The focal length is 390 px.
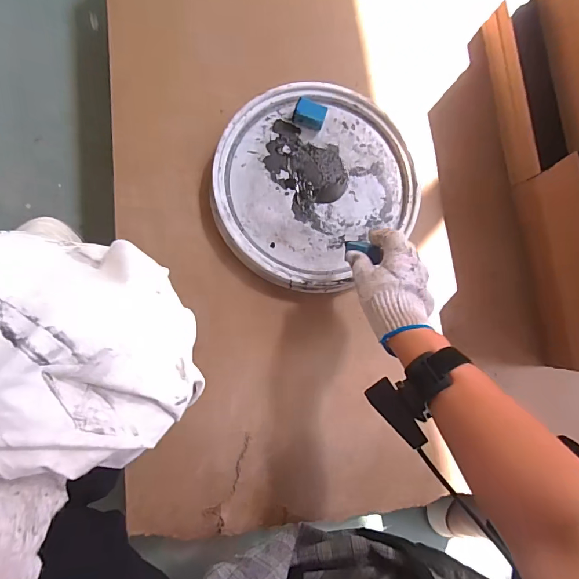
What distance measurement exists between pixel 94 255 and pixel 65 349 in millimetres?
116

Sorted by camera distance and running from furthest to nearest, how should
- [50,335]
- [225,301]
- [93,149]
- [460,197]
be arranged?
[93,149] → [460,197] → [225,301] → [50,335]

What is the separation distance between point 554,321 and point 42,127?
0.916 m

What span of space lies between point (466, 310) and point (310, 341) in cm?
24.3

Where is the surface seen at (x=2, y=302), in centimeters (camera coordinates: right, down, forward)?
(-13.8, 0.7, 18.6)

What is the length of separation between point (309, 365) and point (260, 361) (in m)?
0.069

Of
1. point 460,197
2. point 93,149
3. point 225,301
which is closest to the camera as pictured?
point 225,301

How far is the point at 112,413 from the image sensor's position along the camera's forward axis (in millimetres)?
194

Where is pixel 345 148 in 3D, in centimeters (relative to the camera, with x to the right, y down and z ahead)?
(8.3, -20.9, 58.3)

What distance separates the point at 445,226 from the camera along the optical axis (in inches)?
24.08

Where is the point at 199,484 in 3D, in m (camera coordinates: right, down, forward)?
(-0.118, 0.255, 0.504)

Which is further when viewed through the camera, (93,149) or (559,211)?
(93,149)

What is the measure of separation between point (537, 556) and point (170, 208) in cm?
53.2

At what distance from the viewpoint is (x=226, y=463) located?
0.512 meters

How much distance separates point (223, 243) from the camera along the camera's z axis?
1.830 ft

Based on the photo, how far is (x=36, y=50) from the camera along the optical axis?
0.771 m

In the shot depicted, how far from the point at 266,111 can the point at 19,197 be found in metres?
0.454

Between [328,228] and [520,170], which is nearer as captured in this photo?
[328,228]

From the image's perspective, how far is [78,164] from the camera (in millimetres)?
695

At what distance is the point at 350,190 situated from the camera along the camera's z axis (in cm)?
57.4

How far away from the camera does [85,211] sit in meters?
0.683

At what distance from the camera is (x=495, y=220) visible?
599 mm
